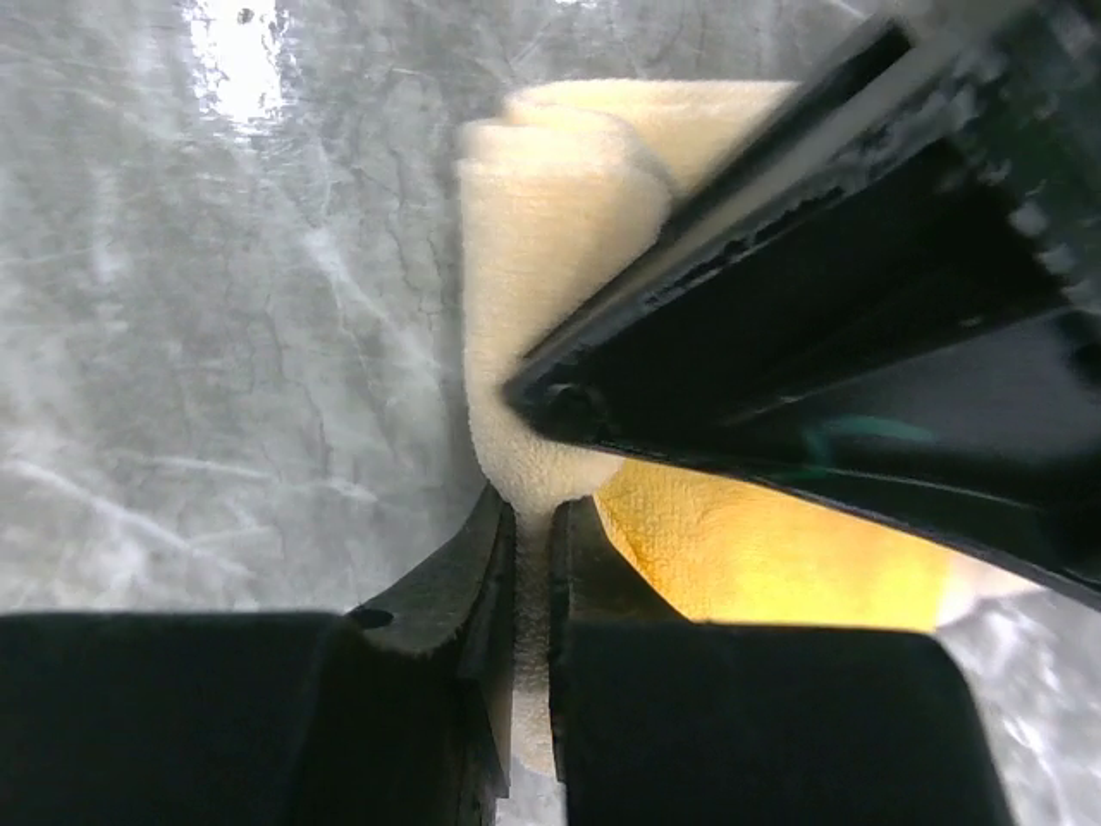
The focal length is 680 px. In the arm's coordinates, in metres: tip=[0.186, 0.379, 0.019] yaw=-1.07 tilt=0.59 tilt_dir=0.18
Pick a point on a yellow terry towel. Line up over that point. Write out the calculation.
Yellow terry towel: at (572, 179)
Spot straight below the gripper: (533, 476)
Offset right in the picture ~ 0.003 m
Offset up in the picture ~ 0.066 m
Picture right, in the arm's axes = (cos(yaw), sin(yaw)) = (cos(-1.07), sin(-1.07)) = (0.480, -0.877)
Picture up, in the arm's axes = (-sin(yaw), cos(yaw)) = (0.877, 0.480)
Move = offset right * picture right + offset up * picture up = 0.003 * (0.480, -0.877) + 0.066 * (0.877, 0.480) = (0.059, 0.029) m
Goal = tip + move = (0.186, 0.379) + (0.059, 0.029) = (0.245, 0.408) m
Length of the move = sqrt(0.059**2 + 0.029**2) = 0.066 m
Lined up to begin with (within 0.02 m)? 0.066 >= 0.02, so no
